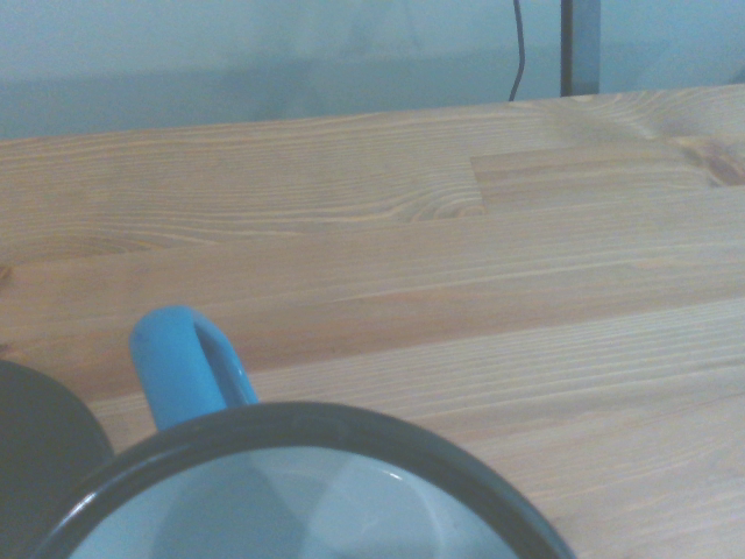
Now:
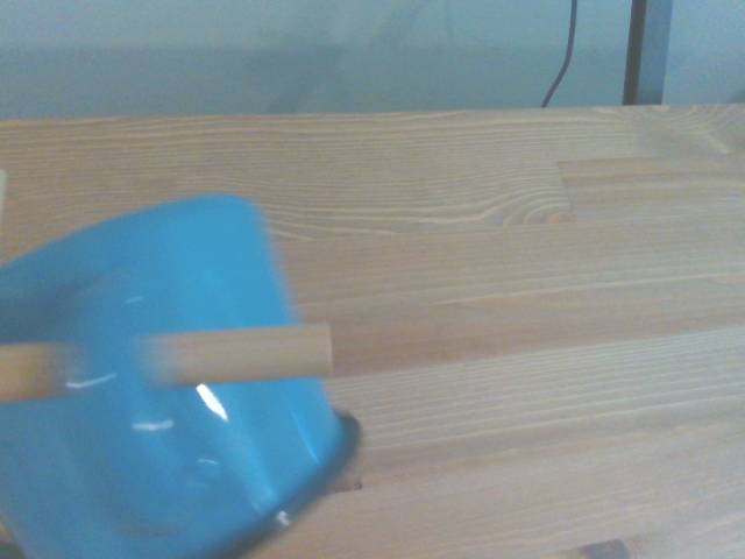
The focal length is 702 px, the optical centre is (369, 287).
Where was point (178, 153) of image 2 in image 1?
[89, 167]
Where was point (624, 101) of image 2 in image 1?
[560, 94]
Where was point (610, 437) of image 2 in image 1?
[513, 424]
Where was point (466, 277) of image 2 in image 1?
[371, 273]
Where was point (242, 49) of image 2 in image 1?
[211, 71]
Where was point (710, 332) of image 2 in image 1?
[625, 317]
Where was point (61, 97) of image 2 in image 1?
[44, 128]
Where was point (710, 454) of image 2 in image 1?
[620, 439]
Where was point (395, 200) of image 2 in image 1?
[302, 202]
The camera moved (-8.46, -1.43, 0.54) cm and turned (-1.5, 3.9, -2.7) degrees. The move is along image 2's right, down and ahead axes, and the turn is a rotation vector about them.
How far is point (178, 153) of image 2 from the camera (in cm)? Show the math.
Match in image 1: (89, 167)
Lens distortion: small
Corrected for the turn = (89, 167) rotated by (1.5, -3.9, 2.7) degrees = (37, 129)
Shift in x = 37 - 178 = -141 px
Pixels from centre = 37 - 369 = -332 px
Depth = (focal length * move right - pixels from centre * move ahead) / shift = (702 * (-8.46) - (-332) * 0.54) / (-141) = (-5938.92 - (-179.28)) / (-141) = -5759.64 / (-141) = 40.8 cm
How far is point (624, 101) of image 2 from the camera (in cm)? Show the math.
Match in image 1: (560, 94)
Lens distortion: small
Corrected for the turn = (560, 94) rotated by (1.5, -3.9, 2.7) degrees = (520, 85)
Shift in x = 520 - 624 = -104 px
Pixels from centre = 520 - 369 = 151 px
Depth = (focal length * move right - pixels from centre * move ahead) / shift = (702 * (-8.46) - 151 * 0.54) / (-104) = (-5938.92 - 81.54) / (-104) = -6020.46 / (-104) = 57.9 cm
